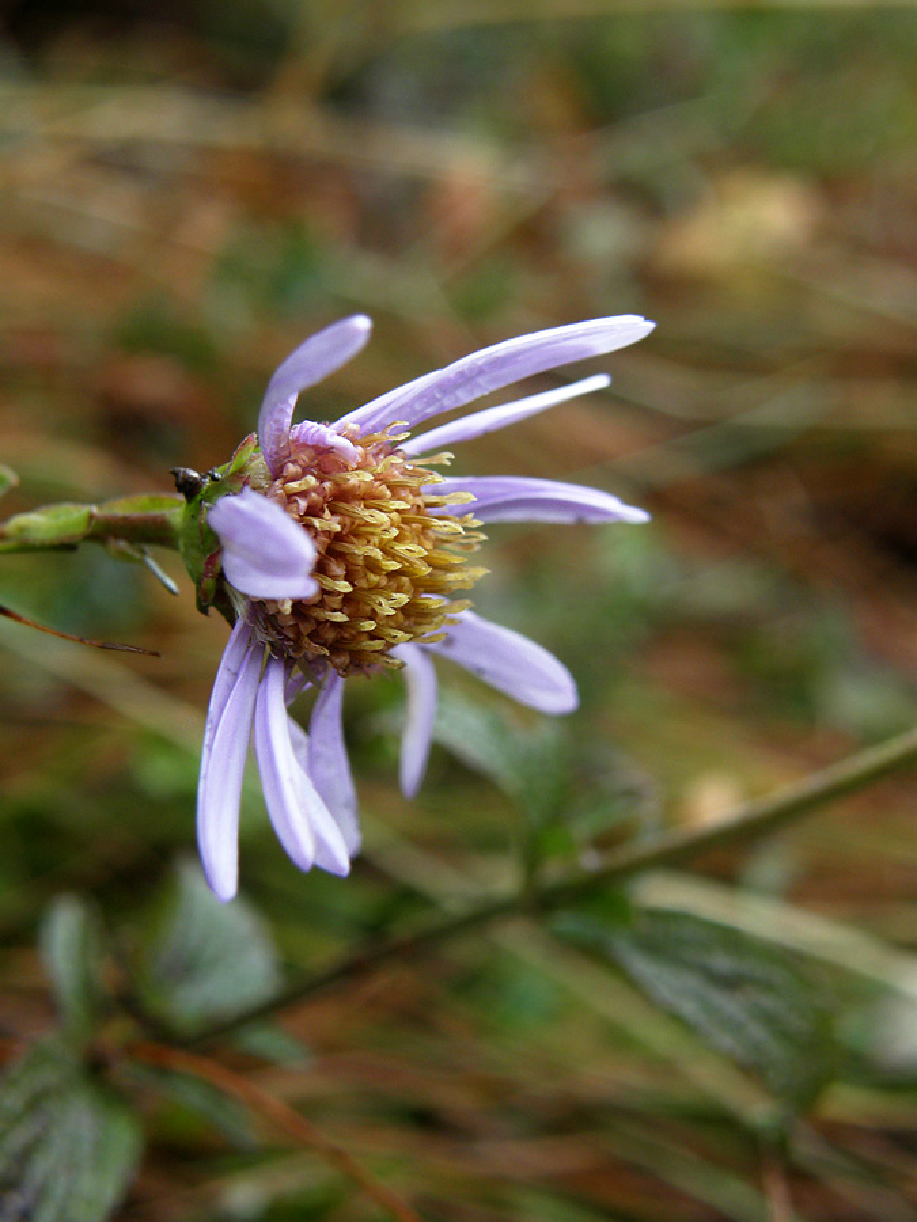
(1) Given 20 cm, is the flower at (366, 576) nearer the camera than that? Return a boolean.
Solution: true
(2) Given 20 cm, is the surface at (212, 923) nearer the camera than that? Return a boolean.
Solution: true
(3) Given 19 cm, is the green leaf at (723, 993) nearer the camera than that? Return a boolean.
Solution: true
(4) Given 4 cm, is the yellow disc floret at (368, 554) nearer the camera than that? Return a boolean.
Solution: false
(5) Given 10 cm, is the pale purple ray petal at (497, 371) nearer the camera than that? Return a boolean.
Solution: true
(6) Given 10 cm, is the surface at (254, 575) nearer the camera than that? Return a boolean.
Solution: true
